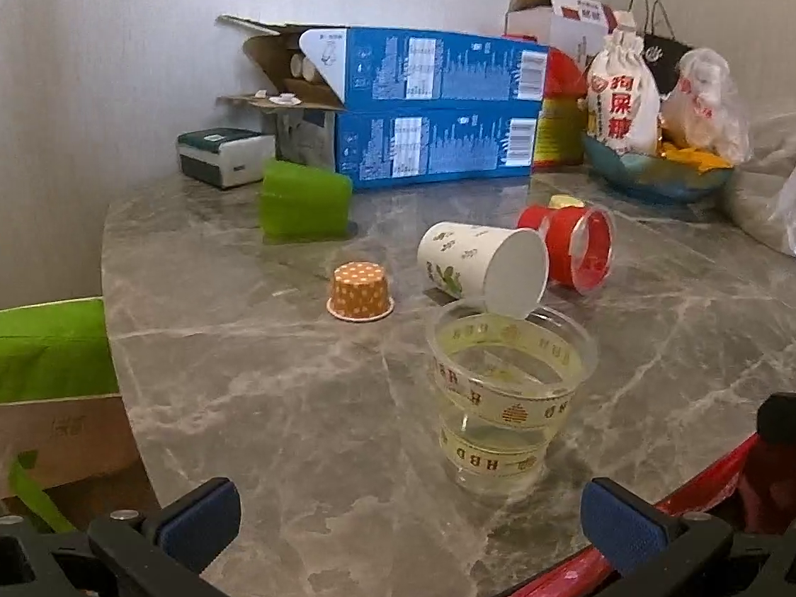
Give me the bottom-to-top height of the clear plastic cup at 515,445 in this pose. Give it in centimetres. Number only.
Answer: 7.2
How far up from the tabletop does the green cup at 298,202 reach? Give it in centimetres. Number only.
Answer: 6.6
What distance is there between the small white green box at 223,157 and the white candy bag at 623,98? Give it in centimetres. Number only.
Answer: 53.9
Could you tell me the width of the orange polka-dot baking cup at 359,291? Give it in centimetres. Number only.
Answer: 4.2
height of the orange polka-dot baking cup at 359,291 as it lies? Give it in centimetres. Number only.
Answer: 2.9
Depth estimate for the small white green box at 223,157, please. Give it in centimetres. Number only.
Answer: 61.6
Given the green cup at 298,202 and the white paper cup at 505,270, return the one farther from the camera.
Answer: green cup
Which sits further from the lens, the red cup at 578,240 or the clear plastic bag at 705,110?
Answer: clear plastic bag
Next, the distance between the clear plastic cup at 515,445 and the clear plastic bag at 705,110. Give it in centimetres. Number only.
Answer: 64.7
